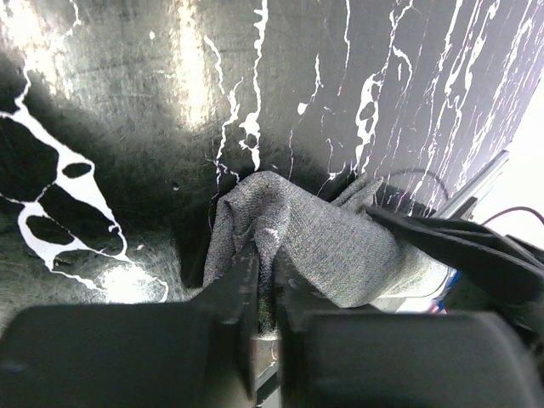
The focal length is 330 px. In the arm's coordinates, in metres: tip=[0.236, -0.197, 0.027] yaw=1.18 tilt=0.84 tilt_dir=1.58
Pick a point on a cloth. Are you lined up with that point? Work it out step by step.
Cloth: pixel (348, 255)
Spot straight below the gripper: (242, 232)
Offset right in the picture ≈ 0.044 m
Offset up in the picture ≈ -0.020 m
Picture right, in the arm's axes = (cos(yaw), sin(yaw)) = (cos(1.18), sin(1.18)) = (0.381, 0.925)
Picture up, in the arm's axes = (-sin(yaw), cos(yaw)) = (-0.925, 0.381)
Move = offset right · picture right + offset up · picture up = 0.044 · (0.381, 0.925) + (-0.020) · (-0.925, 0.381) = (0.035, 0.033) m
Goal = tip + move = (0.236, -0.197) + (0.035, 0.033) = (0.271, -0.164) m
Distance to move = √(0.035² + 0.033²) = 0.048 m
Lined up (within 0.02 m)? 0.048 ≥ 0.02, so no
